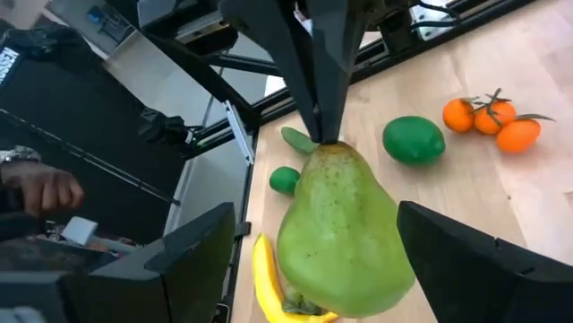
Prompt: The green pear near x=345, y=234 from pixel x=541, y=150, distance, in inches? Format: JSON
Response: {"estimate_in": 13.4}

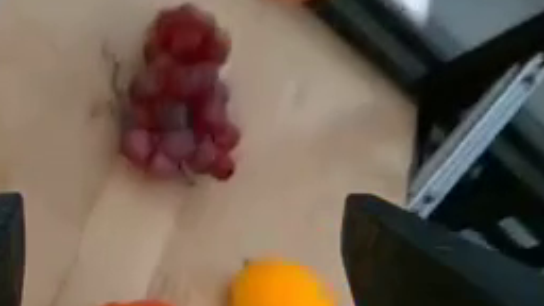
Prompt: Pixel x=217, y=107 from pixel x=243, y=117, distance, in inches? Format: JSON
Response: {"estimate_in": 3.0}

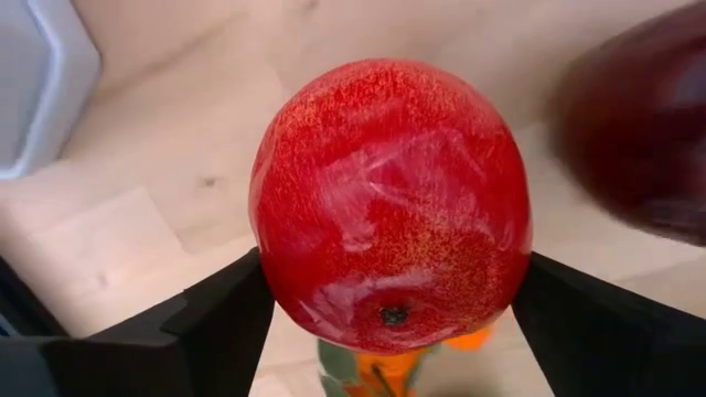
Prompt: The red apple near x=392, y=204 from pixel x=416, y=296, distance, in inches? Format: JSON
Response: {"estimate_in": 0.8}

